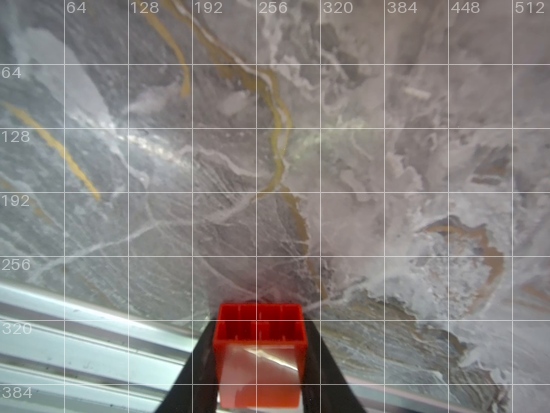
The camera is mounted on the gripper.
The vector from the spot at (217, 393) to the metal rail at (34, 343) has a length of 8.2 centimeters.
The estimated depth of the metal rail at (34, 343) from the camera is 9.2 centimeters.
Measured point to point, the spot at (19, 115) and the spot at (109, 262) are 4.8 centimeters apart.
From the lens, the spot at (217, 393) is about 8.4 centimeters away.
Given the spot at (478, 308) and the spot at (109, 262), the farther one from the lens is the spot at (478, 308).
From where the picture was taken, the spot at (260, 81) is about 6.1 centimeters away.
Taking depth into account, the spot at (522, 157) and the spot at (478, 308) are 6.4 centimeters apart.
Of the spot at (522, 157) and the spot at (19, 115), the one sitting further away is the spot at (522, 157).
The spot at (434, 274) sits 9.7 centimeters from the camera.
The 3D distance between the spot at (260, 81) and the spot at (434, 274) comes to 9.4 centimeters.
